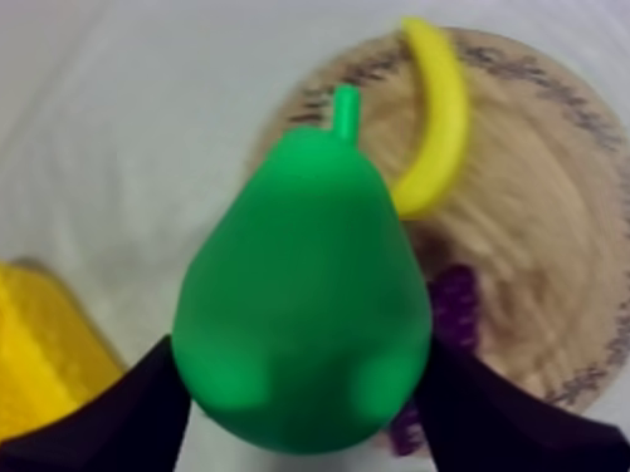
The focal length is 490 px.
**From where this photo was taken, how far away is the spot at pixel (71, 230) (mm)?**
435 mm

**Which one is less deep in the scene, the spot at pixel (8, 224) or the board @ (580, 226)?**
the board @ (580, 226)

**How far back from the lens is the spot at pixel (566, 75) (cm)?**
33 cm

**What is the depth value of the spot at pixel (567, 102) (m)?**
0.33 m

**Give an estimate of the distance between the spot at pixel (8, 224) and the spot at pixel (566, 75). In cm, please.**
56 cm

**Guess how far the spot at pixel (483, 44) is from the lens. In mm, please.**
345 mm

